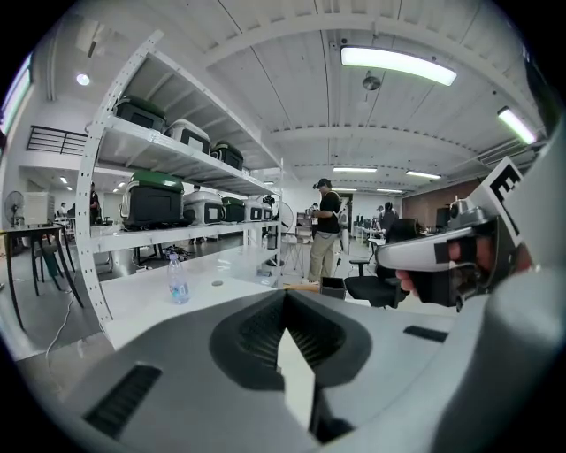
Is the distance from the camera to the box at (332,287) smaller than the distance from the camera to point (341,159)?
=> Yes
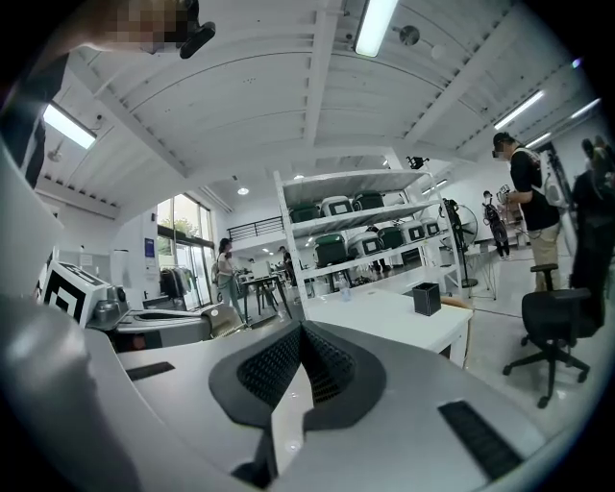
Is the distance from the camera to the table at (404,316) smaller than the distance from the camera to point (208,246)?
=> Yes
